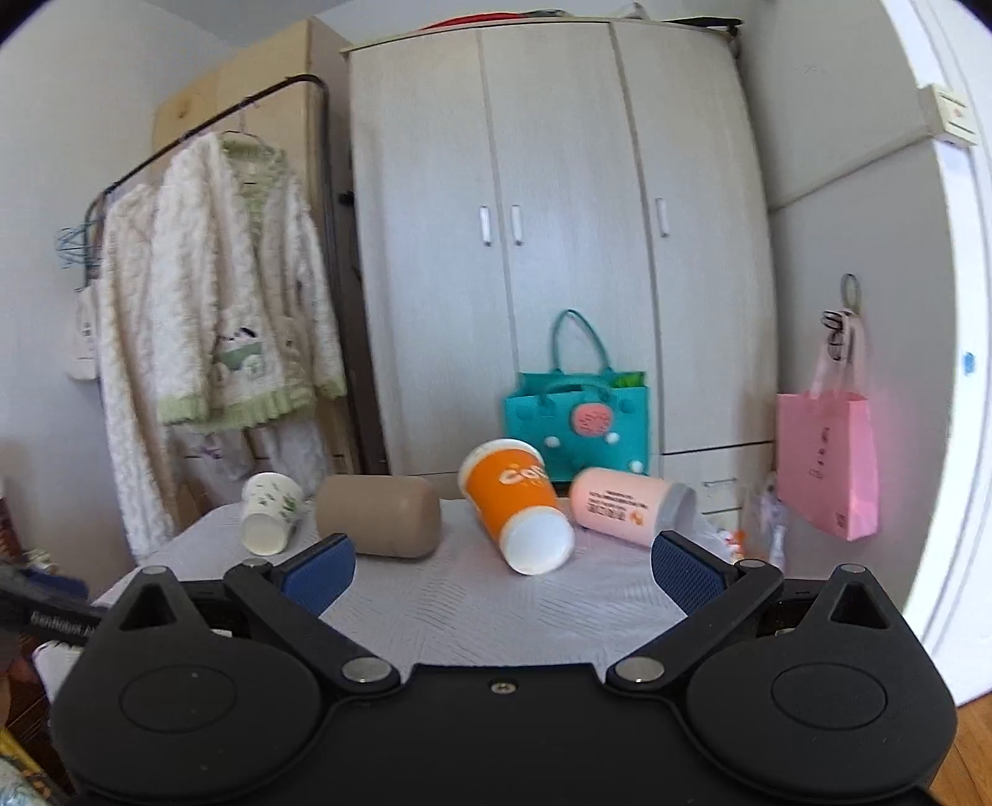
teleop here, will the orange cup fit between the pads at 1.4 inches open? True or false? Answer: false
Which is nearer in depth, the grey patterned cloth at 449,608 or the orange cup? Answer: I'd say the grey patterned cloth.
